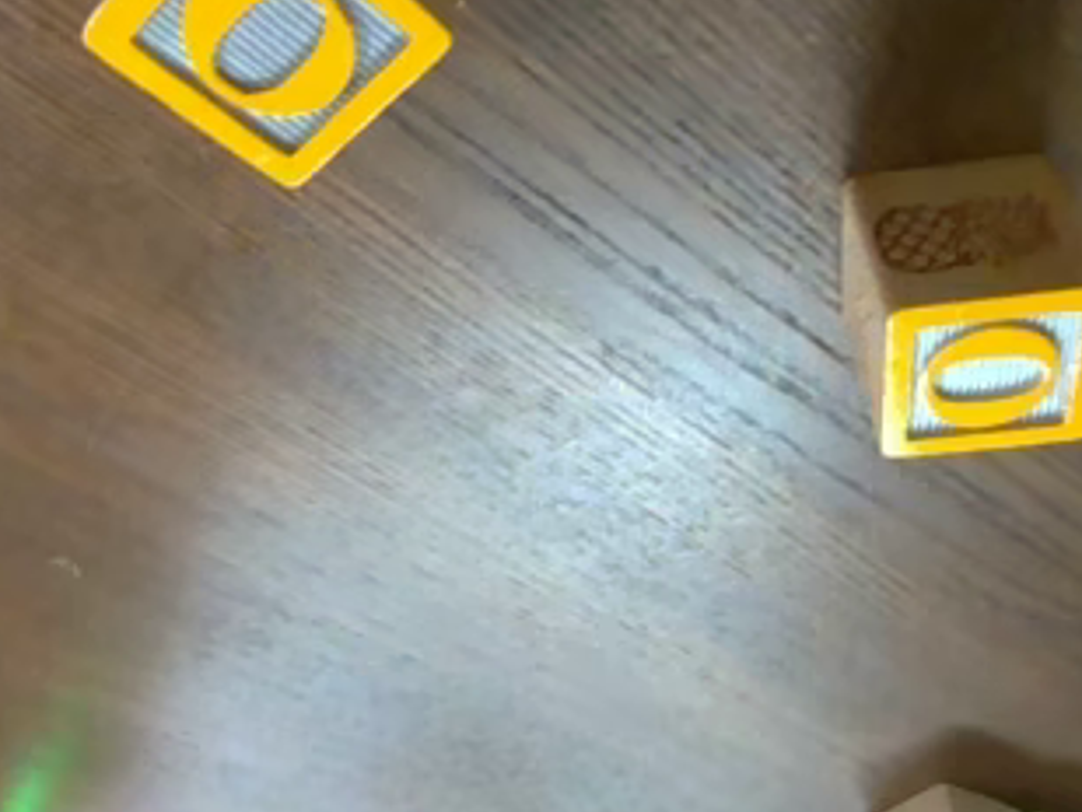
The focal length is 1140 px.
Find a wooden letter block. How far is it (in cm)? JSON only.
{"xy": [982, 292], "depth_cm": 14.8}
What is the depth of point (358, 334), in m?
0.194
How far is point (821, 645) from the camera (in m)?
0.252
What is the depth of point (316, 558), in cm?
23.4
